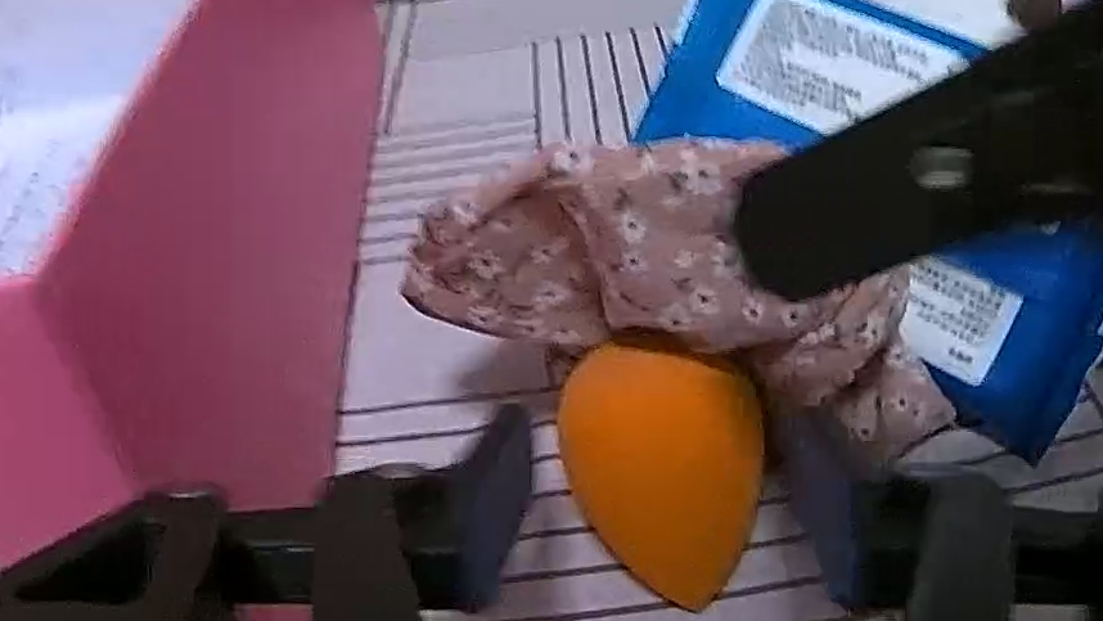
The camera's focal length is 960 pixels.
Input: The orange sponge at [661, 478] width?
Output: 4 centimeters
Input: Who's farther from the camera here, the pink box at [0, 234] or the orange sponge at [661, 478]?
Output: the pink box
